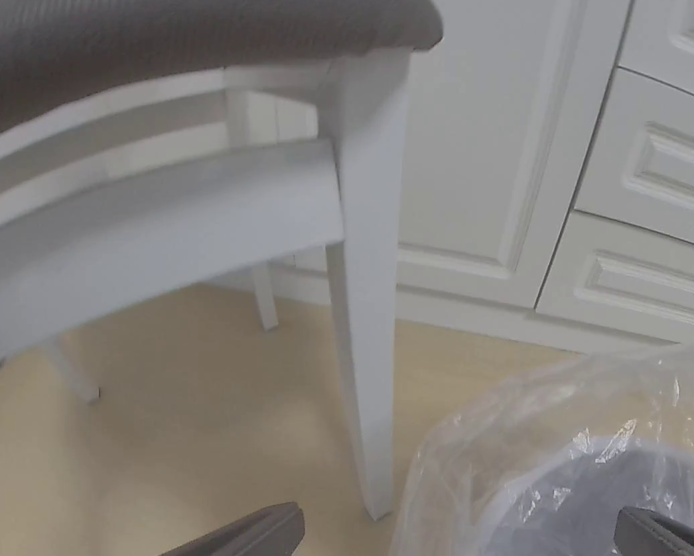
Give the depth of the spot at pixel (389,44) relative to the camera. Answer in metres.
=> 0.089
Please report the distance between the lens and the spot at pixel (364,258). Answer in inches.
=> 5.8
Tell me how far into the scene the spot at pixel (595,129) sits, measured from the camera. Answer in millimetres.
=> 328
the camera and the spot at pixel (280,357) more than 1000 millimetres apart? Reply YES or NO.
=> NO.
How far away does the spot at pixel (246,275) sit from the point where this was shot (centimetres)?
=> 69.6
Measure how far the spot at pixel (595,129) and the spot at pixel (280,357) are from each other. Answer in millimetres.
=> 546
